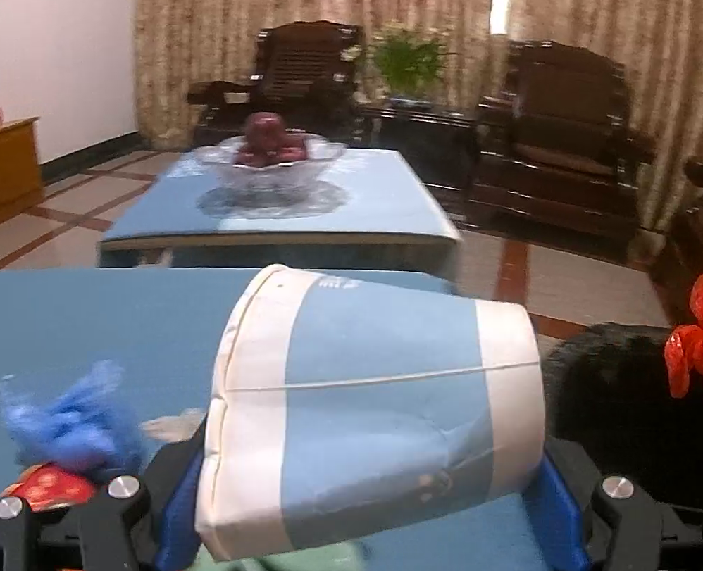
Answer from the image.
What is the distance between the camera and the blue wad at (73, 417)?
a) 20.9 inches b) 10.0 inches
b) 10.0 inches
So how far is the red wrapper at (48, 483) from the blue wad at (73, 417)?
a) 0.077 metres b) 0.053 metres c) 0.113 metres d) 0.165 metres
b) 0.053 metres
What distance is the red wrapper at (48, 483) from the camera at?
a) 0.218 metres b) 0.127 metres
a) 0.218 metres
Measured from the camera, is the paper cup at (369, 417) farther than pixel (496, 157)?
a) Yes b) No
b) No
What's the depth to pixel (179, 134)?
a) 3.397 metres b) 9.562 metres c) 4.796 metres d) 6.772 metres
a) 3.397 metres
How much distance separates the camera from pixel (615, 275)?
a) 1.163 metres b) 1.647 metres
b) 1.647 metres
